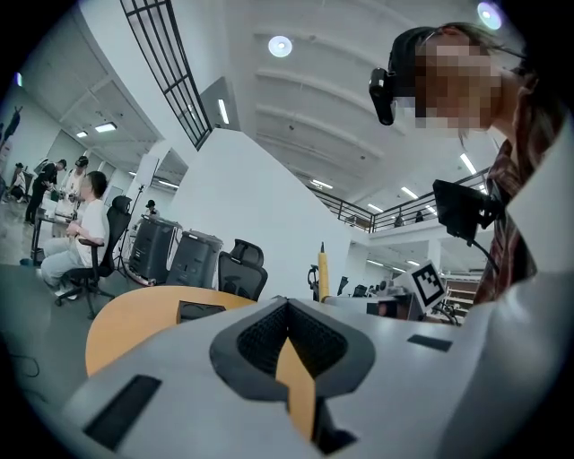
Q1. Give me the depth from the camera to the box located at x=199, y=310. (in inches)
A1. 17.7 in

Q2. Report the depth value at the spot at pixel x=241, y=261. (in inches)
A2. 40.6 in

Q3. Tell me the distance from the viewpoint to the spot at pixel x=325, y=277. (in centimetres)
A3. 21.6 cm

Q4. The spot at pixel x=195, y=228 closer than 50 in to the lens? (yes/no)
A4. no

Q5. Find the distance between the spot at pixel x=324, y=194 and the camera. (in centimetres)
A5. 488.0 cm

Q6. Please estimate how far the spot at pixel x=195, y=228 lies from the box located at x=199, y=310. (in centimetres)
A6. 255.8 cm

